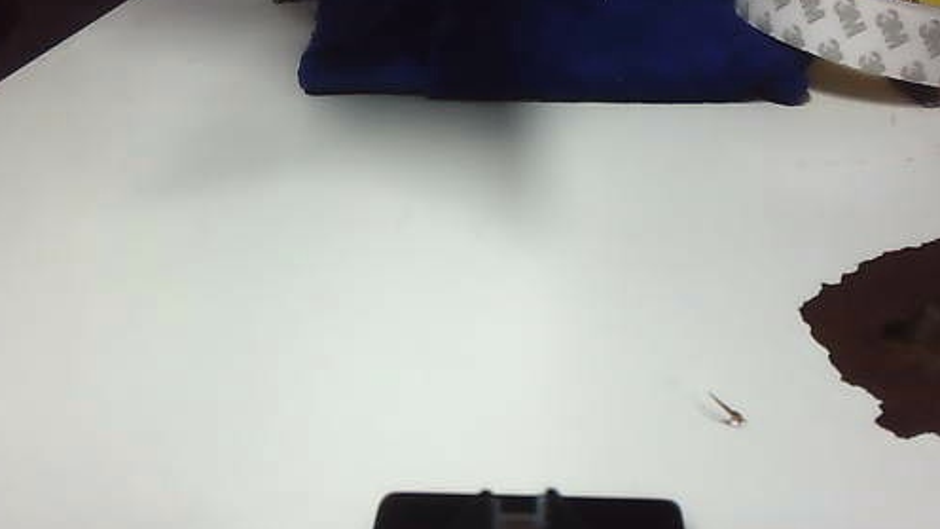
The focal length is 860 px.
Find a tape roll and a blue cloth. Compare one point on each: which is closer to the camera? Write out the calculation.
Tape roll: pixel (876, 18), depth ≈ 32.6 cm
Blue cloth: pixel (497, 23), depth ≈ 36.5 cm
Depths: 32.6 < 36.5
Closer: tape roll
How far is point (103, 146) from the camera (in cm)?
32.4
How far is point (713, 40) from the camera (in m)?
0.35
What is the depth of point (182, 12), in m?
0.47
